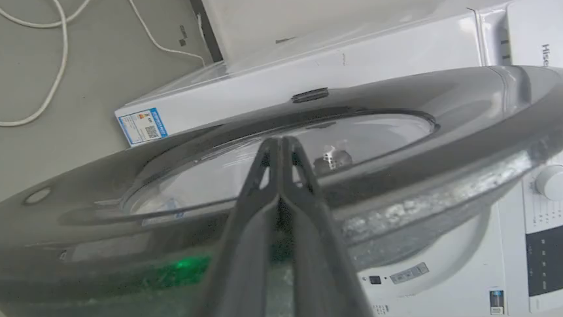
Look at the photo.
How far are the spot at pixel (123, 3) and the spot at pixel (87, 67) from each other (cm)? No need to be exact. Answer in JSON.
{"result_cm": 23}

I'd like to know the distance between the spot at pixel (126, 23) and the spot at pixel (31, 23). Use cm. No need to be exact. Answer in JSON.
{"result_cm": 24}

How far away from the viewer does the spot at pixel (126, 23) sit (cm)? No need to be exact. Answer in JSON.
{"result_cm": 78}

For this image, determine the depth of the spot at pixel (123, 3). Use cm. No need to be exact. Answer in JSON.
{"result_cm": 78}

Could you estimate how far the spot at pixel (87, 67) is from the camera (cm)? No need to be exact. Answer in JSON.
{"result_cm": 67}

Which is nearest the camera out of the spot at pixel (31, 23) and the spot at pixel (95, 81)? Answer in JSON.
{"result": "spot at pixel (31, 23)"}

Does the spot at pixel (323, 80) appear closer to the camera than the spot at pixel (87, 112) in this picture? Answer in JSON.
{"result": true}

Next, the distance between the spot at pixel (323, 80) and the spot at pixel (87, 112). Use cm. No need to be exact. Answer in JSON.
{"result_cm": 49}

